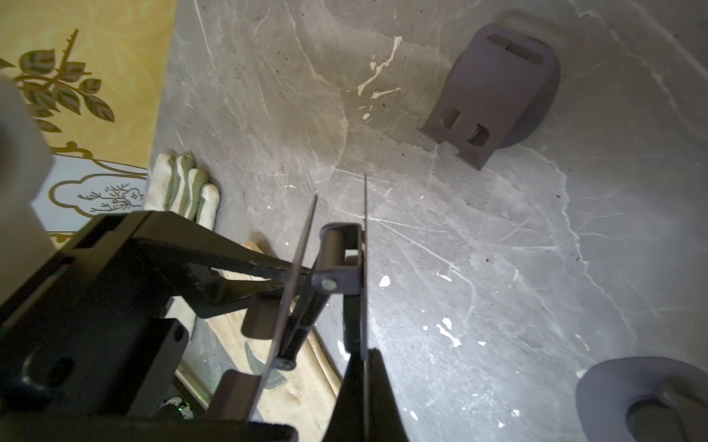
depth of the point at (198, 186) relative to the point at (345, 186), how much more
A: 3.5 inches B: 1.2 inches C: 0.7 inches D: 2.0 inches
A
How far back from the lens is the base plate located at (493, 87)?
A: 3.7 inches B: 1.9 inches C: 7.1 inches
C
camera to the point at (569, 119) distance pls
A: 21.1 inches B: 10.3 inches C: 7.2 inches D: 14.7 inches
C
How far apart are the point at (198, 186) and the base plate located at (493, 87) in real space, point to point?
A: 20.6 inches B: 14.5 inches C: 10.2 inches D: 7.2 inches
B
Please tell me the depth of the point at (552, 363) as seen from the camera.
A: 3.8 inches B: 14.9 inches C: 7.6 inches
C
